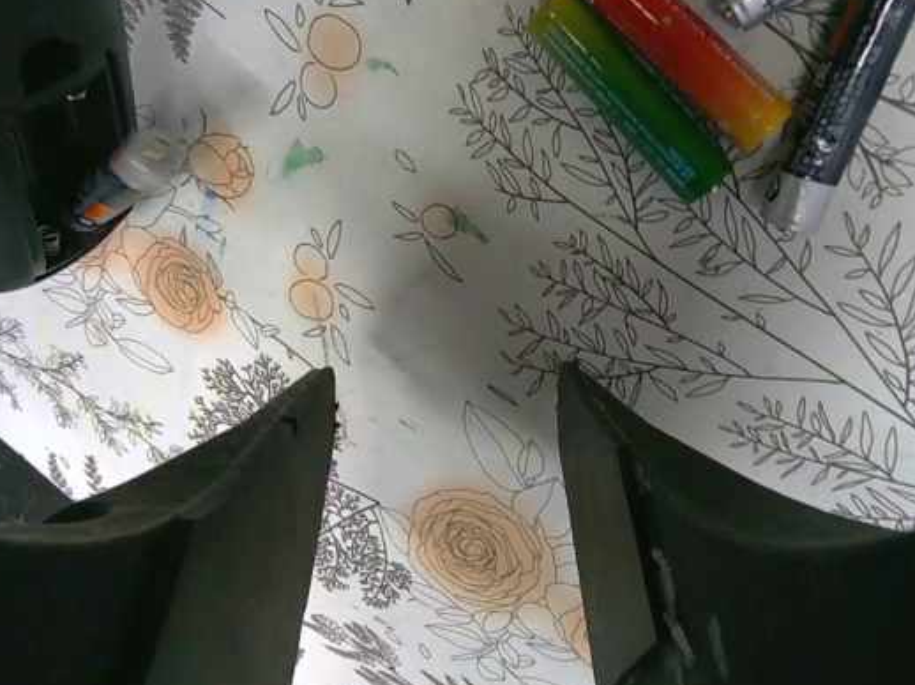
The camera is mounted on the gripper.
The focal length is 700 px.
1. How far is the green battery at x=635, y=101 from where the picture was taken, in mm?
The green battery at x=635, y=101 sits about 116mm away.
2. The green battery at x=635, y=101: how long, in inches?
Probably 1.7in.
